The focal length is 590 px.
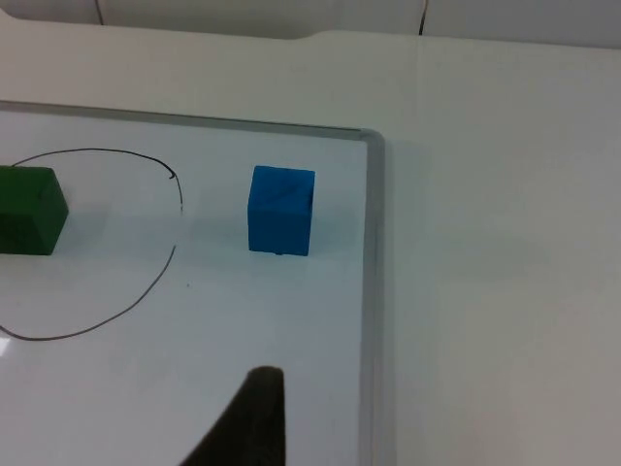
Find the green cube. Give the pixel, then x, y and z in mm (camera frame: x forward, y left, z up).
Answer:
(29, 221), at (438, 205, 21)

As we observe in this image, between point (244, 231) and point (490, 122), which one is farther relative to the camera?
point (490, 122)

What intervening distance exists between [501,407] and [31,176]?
383 mm

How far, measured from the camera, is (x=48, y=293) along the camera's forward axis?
1.470ft

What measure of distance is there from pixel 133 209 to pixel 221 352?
0.165 meters

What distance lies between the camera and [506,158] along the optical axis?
57.1 cm

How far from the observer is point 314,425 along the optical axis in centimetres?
38.6

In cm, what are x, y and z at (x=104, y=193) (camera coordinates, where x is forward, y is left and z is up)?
(51.9, 17.9, 4.9)

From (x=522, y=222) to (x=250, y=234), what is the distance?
237mm

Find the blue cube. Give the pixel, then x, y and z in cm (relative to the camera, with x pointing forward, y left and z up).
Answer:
[282,210], at (44.2, 2.0, 3.0)

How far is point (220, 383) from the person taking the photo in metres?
0.403

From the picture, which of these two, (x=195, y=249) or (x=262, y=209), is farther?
(x=195, y=249)

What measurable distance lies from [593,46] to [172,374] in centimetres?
63.5

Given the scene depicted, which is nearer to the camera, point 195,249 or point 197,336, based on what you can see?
point 197,336

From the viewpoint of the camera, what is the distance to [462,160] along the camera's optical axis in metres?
0.567

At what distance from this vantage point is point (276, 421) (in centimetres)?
9.8

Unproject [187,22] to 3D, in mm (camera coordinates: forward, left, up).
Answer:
(738, 150, 281)

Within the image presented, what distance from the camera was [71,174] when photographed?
534 mm

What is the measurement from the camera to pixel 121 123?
582mm
